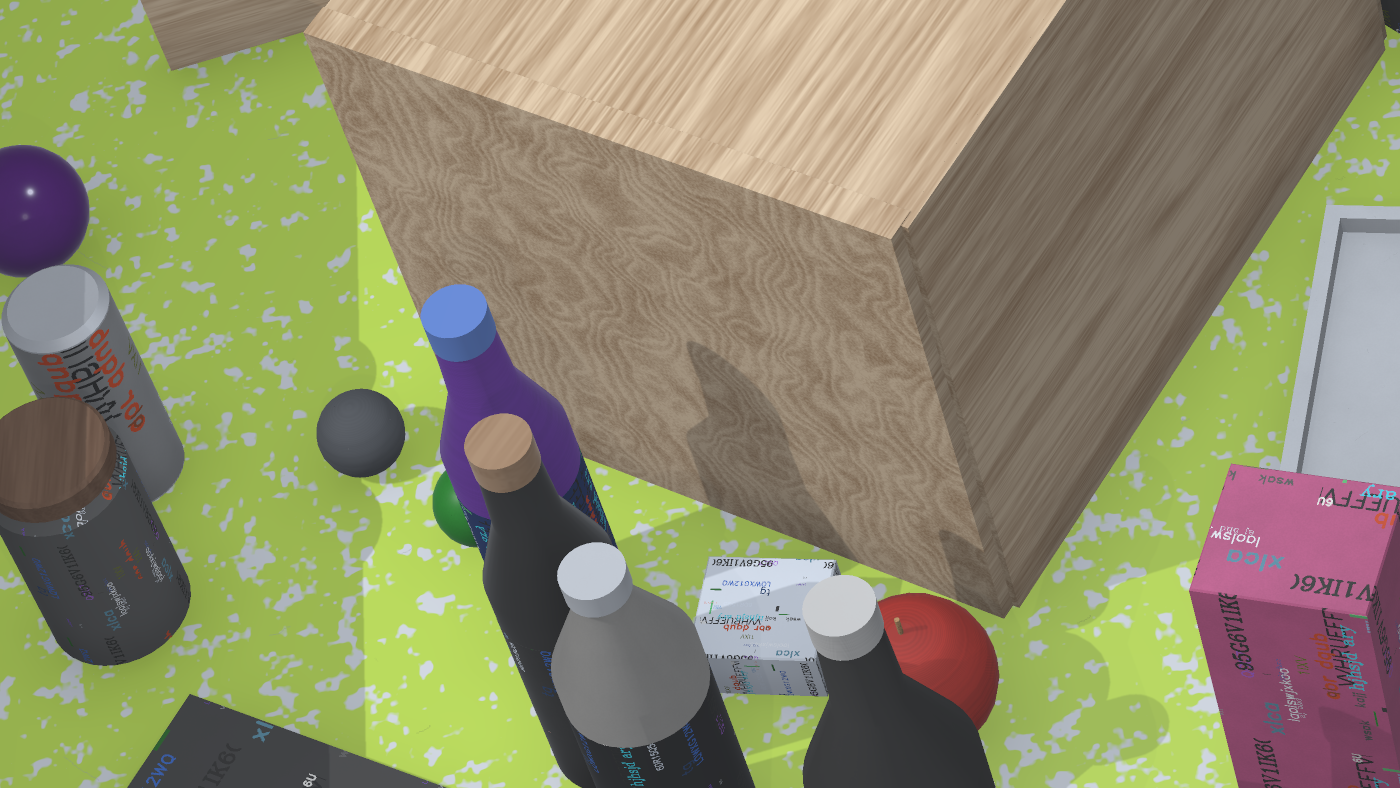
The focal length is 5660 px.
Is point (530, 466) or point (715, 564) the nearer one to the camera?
point (530, 466)

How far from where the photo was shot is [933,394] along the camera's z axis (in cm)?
247.6

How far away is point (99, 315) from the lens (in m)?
2.660

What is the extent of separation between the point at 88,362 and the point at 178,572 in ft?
0.362

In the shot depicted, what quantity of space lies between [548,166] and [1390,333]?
424mm

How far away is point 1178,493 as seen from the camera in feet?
8.624

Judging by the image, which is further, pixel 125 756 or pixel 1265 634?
pixel 125 756

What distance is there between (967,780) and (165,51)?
2.558 ft

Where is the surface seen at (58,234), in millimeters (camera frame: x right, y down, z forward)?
(-320, -80, 2824)

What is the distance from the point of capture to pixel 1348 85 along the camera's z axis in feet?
8.989

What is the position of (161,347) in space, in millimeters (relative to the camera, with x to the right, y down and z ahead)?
(-268, -23, 2817)

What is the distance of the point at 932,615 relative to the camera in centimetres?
253.3

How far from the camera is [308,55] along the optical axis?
9.567ft

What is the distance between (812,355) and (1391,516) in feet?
0.998

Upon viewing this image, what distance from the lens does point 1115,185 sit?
8.373ft

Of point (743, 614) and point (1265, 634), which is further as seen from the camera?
point (743, 614)

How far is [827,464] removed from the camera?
8.475 ft

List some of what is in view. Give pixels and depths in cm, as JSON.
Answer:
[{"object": "ball", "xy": [39, 210], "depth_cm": 281.6}, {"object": "can", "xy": [92, 364], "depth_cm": 266.9}]
